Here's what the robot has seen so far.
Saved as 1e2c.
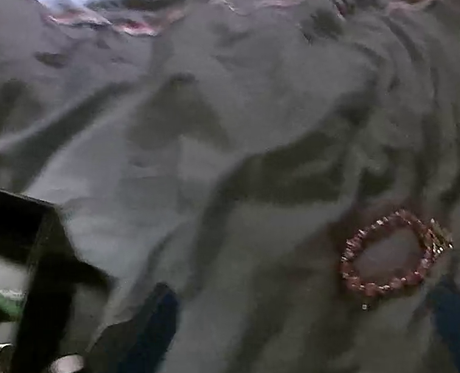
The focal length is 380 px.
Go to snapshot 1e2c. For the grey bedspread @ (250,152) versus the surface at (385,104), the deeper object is the surface at (385,104).
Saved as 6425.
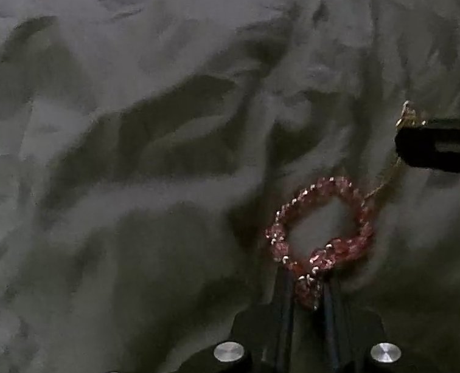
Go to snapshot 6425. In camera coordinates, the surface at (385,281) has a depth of 14.1cm.
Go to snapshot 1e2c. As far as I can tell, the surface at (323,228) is 19.9cm from the camera.
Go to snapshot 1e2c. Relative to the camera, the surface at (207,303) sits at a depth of 17.9cm.
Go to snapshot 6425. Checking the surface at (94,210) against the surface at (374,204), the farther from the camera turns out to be the surface at (374,204).
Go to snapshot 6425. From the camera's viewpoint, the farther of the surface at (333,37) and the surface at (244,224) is the surface at (333,37).
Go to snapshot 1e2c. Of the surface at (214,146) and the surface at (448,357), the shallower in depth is the surface at (448,357).
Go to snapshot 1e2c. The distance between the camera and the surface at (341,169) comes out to 22.5cm.
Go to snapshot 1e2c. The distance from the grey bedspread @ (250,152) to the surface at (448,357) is 15.9cm.
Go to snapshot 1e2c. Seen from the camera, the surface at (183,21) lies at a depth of 34.5cm.
